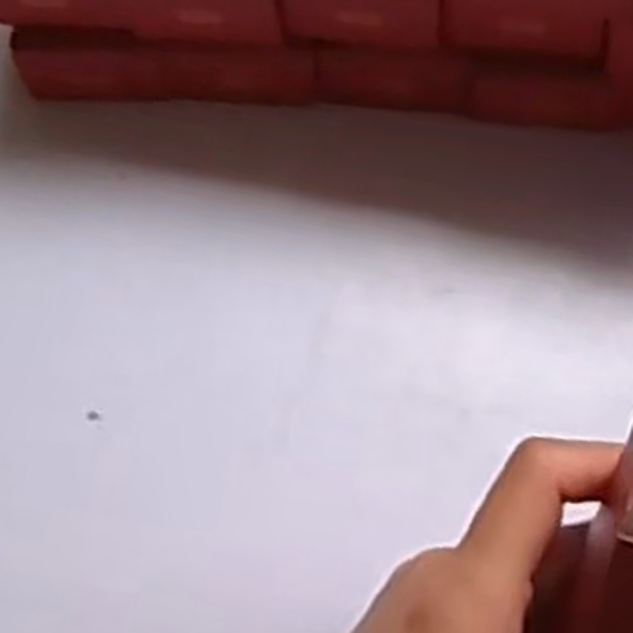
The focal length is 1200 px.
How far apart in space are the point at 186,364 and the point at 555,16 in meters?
0.16

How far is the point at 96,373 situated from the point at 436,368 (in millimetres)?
107

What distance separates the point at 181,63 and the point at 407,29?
0.259 ft

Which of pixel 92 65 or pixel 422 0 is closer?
pixel 422 0

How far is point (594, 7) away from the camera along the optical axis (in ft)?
1.14

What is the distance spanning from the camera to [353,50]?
0.39 meters

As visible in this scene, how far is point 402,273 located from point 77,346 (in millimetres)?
107

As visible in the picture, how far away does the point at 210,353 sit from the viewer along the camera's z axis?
38.5cm

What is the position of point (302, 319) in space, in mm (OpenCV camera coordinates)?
(-5, 1, 389)

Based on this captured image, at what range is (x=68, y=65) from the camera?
1.347ft

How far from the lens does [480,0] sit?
365 mm

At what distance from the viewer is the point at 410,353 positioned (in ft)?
1.25

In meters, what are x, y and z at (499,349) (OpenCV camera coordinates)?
(0.057, 0.010, 0.378)

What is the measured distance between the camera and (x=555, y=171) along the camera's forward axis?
417 mm

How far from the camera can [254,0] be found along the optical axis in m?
0.38

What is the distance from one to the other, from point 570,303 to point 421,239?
0.179 ft

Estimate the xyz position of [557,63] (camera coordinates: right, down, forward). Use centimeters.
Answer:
(7.9, -8.2, 38.5)

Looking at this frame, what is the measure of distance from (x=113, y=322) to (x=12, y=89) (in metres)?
0.10

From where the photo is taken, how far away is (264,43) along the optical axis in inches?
15.33
